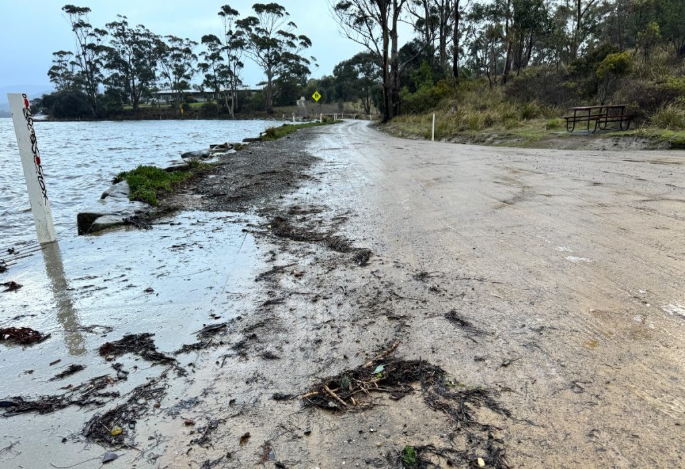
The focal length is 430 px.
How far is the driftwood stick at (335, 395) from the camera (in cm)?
221.9
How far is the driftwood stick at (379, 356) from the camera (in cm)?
256.1
